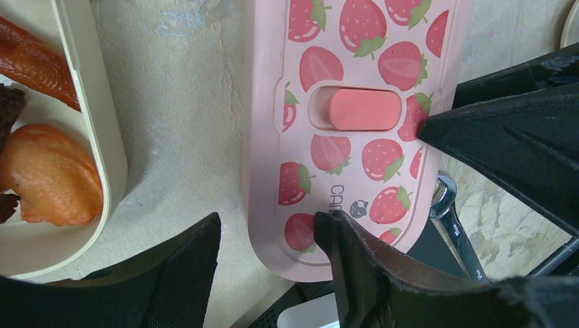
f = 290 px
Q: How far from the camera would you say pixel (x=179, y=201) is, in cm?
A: 17.6 centimeters
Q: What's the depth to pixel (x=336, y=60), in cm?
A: 12.6 centimeters
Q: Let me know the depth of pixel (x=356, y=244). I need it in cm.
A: 10.7 centimeters
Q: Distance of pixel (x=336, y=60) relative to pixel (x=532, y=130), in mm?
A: 85 millimeters
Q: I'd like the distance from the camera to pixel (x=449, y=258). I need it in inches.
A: 8.7 inches
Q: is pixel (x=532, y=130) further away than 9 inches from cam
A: no
